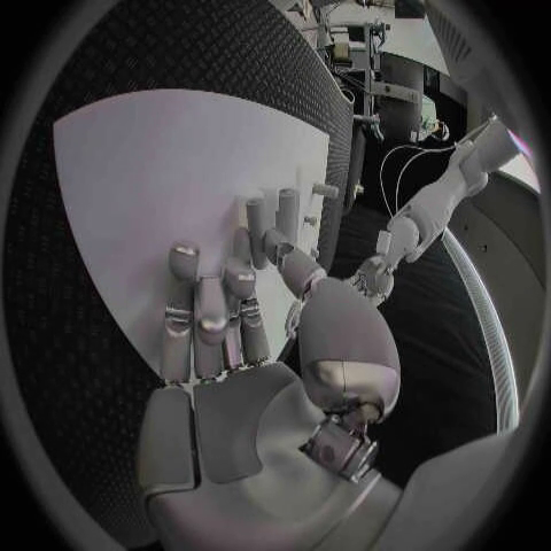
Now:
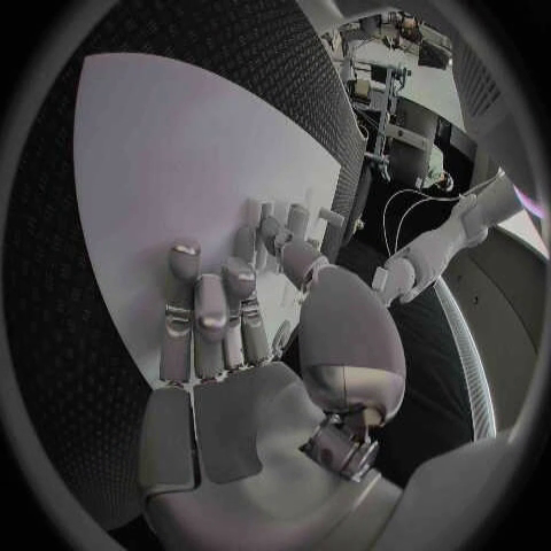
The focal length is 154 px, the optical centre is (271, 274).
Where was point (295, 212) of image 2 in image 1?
[286, 198]
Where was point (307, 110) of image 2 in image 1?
[287, 94]
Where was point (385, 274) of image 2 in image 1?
[388, 237]
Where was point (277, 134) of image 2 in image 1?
[260, 127]
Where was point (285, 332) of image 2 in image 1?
[296, 310]
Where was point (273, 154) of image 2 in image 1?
[260, 147]
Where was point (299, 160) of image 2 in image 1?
[286, 144]
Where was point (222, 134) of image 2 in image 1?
[208, 145]
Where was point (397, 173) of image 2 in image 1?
[390, 130]
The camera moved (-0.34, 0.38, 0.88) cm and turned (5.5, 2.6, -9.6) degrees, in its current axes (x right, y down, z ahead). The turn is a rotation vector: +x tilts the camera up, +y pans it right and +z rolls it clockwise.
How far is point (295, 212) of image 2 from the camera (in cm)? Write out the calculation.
Same point in image 1: (286, 198)
Lens distortion: too large to triangulate
Depth by eye ≈ 13.8 cm
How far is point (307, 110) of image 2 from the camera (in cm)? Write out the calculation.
Same point in image 1: (287, 94)
Lens distortion: too large to triangulate
Depth by eye ≈ 13.5 cm
